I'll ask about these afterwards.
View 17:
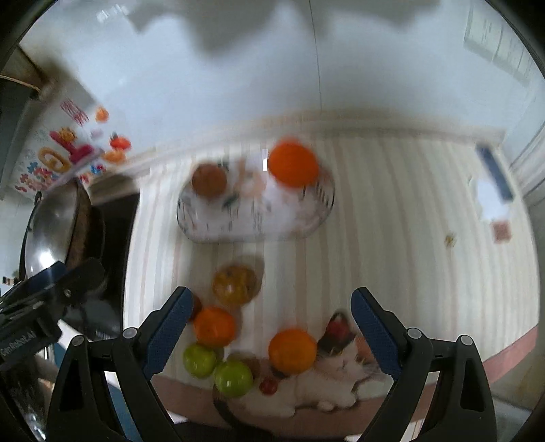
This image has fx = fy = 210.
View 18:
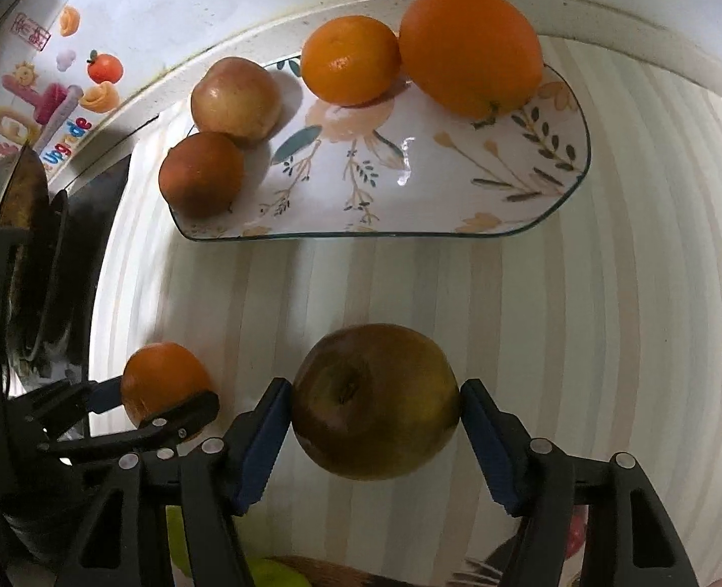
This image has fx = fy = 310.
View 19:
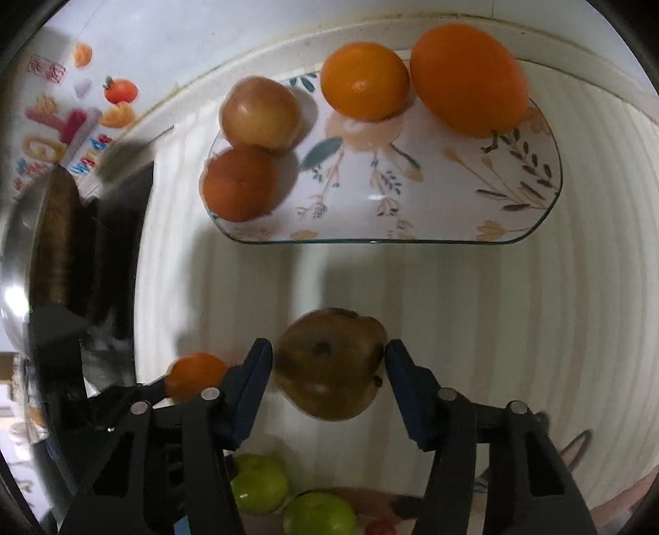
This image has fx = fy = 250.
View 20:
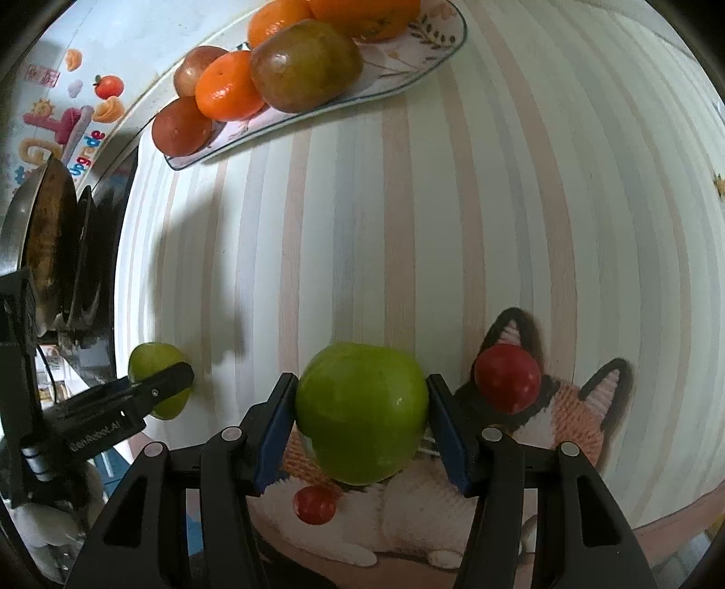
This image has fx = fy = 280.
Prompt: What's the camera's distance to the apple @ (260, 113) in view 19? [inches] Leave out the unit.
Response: 5.5

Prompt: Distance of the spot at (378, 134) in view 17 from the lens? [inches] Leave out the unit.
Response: 14.1

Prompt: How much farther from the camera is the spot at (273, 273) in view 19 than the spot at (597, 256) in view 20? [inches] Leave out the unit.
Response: 3.5

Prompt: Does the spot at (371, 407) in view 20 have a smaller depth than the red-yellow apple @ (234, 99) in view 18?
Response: yep

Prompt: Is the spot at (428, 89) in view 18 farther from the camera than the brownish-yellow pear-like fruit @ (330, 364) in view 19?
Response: yep

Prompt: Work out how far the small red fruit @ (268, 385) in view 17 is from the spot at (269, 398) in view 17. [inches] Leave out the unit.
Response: 1.4

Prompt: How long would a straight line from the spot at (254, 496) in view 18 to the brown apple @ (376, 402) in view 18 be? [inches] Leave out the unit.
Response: 1.9

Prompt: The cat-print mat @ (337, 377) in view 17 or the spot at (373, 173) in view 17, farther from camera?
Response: spot at (373, 173) in view 17

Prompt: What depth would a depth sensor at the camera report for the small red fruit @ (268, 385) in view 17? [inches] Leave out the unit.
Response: 9.7

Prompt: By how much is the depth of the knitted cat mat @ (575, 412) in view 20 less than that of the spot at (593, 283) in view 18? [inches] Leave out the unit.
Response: 1.0

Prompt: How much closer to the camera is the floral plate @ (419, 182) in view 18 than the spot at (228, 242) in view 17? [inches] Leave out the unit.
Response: 7.6

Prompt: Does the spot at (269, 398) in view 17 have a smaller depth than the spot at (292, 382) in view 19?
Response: nope

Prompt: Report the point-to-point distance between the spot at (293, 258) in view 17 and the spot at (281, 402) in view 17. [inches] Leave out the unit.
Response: 9.3

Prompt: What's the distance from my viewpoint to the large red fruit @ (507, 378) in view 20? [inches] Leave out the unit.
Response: 3.8

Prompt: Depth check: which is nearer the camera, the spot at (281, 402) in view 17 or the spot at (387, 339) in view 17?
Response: spot at (387, 339) in view 17

